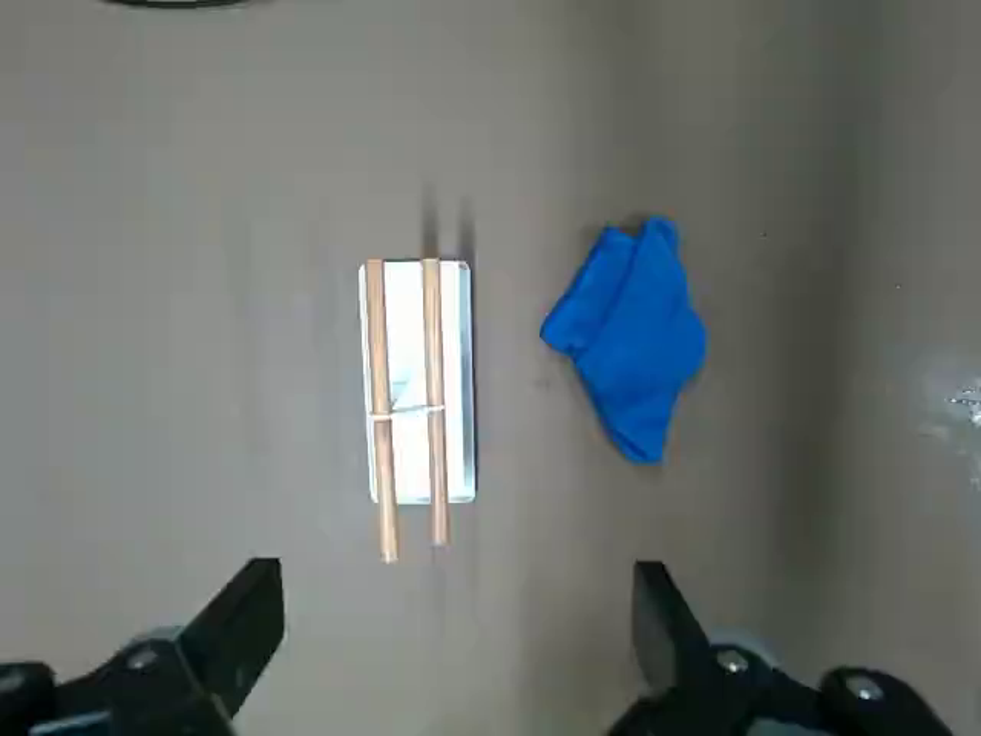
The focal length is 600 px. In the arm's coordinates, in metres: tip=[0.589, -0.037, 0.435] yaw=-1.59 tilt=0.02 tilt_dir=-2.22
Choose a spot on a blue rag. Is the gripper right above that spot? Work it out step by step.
Blue rag: at (624, 322)
Going straight down, the gripper lands at: (486, 367)
Error right in the image ≈ 0.133 m
Error up in the image ≈ 0.044 m
Image right, in the arm's axes = (cos(yaw), sin(yaw)) = (cos(-1.59), sin(-1.59)) = (-0.019, -1.000)
Image up, in the arm's axes = (-sin(yaw), cos(yaw)) = (1.000, -0.019)
Move = error right × image right + error up × image up = 0.133 × (-0.019, -1.000) + 0.044 × (1.000, -0.019) = (0.041, -0.134) m
Goal = tip + move = (0.589, -0.037) + (0.041, -0.134) = (0.630, -0.171) m
Length of the move = √(0.041² + (-0.134)²) = 0.140 m
Lined up (within 0.02 m)? 0.140 ≥ 0.02, so no
